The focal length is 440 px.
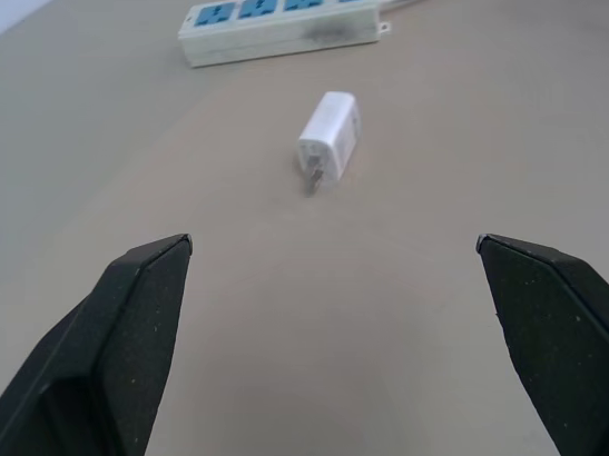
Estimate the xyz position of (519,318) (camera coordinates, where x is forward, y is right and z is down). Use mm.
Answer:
(87, 42, 18)

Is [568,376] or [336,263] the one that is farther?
[336,263]

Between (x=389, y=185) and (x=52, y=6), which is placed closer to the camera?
(x=389, y=185)

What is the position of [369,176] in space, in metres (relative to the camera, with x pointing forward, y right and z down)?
(0.251, 0.037, -0.030)

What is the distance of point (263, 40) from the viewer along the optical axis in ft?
1.10

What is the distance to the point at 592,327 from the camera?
0.216 feet

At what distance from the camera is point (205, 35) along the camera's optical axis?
33.4 centimetres

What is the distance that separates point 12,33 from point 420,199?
1.751 ft

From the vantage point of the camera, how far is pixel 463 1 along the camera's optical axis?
13.42 inches

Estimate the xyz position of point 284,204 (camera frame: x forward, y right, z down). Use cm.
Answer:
(25.0, -1.1, -1.4)

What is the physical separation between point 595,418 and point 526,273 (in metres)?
0.03

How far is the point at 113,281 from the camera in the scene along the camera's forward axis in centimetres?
7.1

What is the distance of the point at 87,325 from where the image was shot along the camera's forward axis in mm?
63

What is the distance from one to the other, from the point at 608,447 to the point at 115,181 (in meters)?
0.29

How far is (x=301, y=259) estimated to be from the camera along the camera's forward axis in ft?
0.73

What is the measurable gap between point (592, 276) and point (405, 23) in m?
0.32

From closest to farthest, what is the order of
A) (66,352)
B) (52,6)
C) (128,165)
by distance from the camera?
(66,352) → (128,165) → (52,6)

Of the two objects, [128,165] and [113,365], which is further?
[128,165]

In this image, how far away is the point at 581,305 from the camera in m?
0.07

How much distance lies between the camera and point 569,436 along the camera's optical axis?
7.2 centimetres

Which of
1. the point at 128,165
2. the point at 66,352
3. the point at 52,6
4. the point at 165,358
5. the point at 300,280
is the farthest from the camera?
the point at 52,6

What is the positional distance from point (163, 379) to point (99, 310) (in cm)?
2.5

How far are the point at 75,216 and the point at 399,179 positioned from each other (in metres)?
0.20
